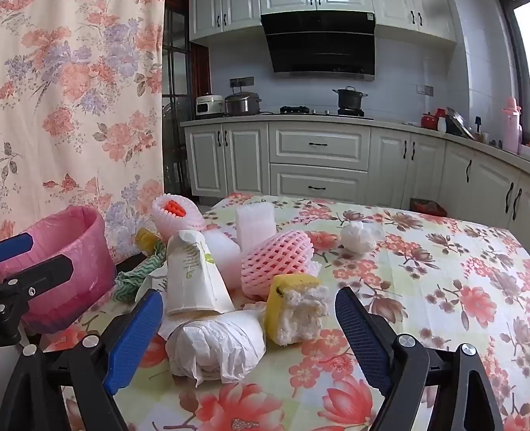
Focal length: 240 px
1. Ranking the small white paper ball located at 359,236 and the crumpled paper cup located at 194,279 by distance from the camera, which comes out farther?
I'd go with the small white paper ball.
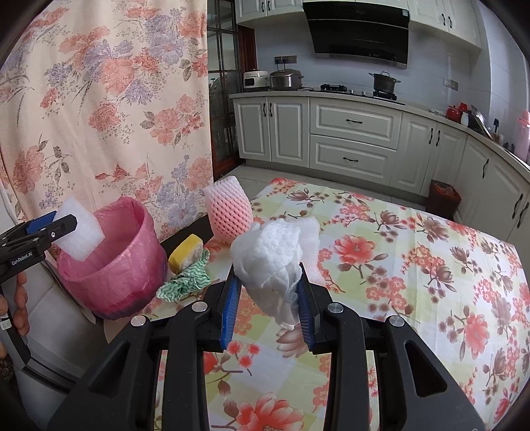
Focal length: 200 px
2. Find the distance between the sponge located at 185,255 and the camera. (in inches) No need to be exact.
11 in from the camera.
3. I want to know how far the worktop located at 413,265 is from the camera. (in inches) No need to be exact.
About 11 in.
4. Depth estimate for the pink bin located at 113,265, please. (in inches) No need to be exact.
I'd say 9 in.
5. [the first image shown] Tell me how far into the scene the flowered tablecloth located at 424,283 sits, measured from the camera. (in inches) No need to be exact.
Close to 11 in.
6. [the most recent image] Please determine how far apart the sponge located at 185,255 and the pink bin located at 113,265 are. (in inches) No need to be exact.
The distance is about 5 in.
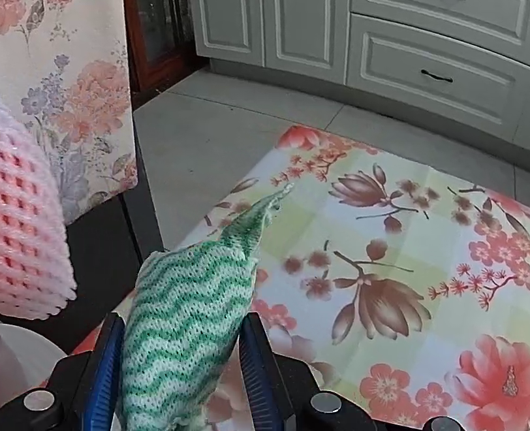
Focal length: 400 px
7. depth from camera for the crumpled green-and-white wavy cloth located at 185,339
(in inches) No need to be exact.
Roughly 4 in.
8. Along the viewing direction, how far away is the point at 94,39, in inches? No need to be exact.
Looks like 19 in.
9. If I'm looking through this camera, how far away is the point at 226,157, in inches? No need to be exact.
About 56 in from the camera.
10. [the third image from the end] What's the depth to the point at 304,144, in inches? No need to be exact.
66 in from the camera.
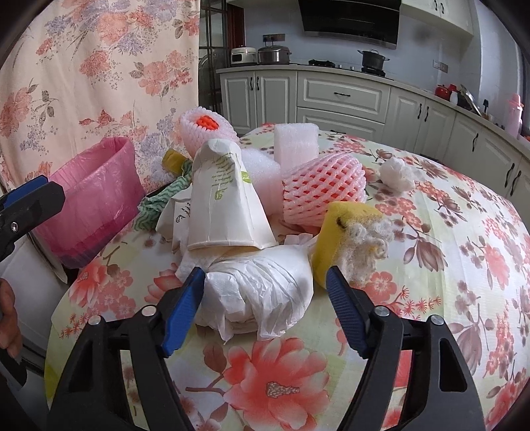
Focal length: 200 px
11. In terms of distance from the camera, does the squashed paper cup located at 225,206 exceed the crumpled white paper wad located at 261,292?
yes
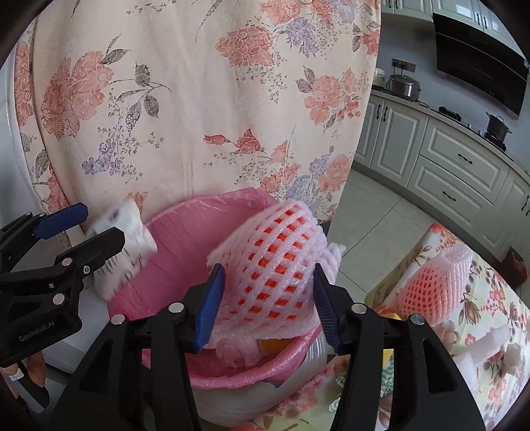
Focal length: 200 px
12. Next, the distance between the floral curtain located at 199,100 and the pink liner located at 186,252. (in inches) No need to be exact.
I get 9 in.
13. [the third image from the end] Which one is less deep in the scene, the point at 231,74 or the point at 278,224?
The point at 278,224.
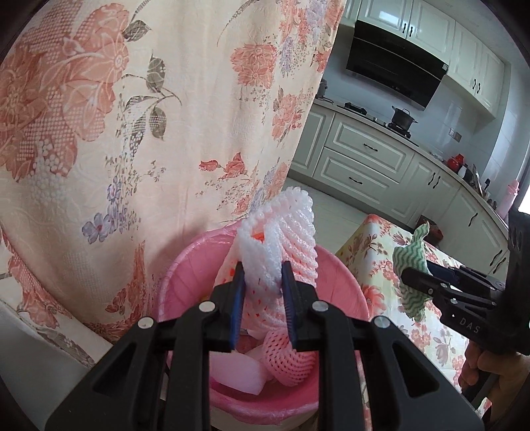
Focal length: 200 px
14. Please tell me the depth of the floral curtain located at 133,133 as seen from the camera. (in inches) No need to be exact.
Depth: 5 in.
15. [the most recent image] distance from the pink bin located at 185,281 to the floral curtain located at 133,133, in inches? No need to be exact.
Close to 7 in.
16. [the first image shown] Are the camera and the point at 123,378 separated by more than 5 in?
no
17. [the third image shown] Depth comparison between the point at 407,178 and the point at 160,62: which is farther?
It would be the point at 160,62.
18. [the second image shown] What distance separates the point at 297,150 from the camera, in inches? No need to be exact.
The point at 297,150 sits about 68 in away.
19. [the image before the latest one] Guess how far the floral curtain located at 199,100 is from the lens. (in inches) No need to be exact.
Looks like 9 in.
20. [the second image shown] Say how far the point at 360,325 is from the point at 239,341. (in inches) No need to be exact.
It comes to 8 in.
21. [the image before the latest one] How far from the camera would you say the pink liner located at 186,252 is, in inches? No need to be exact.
Around 12 in.
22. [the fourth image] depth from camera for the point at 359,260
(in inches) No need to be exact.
Estimated at 5 in.
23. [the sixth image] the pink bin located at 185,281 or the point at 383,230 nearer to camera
It looks like the pink bin located at 185,281 is nearer.
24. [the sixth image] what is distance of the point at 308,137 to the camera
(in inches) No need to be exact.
I'd estimate 63 in.
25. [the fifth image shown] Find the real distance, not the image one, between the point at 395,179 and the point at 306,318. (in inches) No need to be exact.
The distance is about 68 in.
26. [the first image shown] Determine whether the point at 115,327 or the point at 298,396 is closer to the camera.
The point at 115,327, it seems.
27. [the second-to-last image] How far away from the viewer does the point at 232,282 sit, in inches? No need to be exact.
Approximately 5 in.
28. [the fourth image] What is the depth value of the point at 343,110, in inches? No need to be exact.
53 in from the camera.
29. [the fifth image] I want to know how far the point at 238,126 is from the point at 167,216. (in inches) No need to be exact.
That's roughly 7 in.
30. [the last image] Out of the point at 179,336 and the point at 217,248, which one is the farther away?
The farther one is the point at 217,248.
